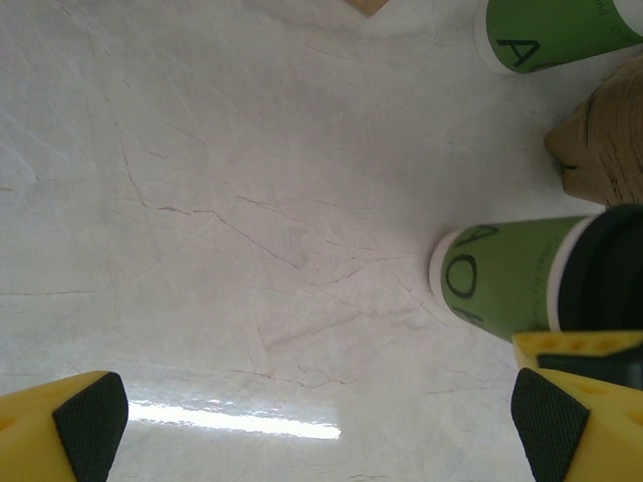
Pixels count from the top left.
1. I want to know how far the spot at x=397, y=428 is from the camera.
0.274 m.
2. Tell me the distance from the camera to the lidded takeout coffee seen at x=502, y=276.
0.203 m.
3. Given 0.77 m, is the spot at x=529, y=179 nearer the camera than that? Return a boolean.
True
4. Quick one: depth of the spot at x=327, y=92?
0.237 m.
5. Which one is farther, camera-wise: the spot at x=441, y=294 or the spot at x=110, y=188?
The spot at x=441, y=294.
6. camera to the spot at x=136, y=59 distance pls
0.196 m.
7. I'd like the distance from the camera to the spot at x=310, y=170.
0.236 m.
